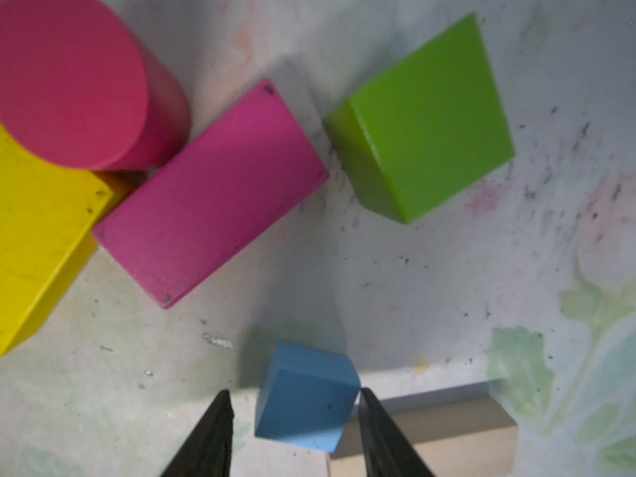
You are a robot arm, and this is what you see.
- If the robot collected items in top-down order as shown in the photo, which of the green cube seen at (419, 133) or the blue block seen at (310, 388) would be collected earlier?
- The green cube.
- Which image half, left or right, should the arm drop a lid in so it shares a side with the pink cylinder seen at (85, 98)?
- Left.
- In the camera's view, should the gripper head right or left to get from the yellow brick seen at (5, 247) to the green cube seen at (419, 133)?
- Right.
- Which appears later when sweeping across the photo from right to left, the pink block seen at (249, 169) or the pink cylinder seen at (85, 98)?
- The pink cylinder.
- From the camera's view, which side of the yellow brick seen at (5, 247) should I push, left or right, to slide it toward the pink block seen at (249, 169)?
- Left.
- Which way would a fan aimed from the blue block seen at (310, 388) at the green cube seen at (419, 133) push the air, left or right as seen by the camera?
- Right.
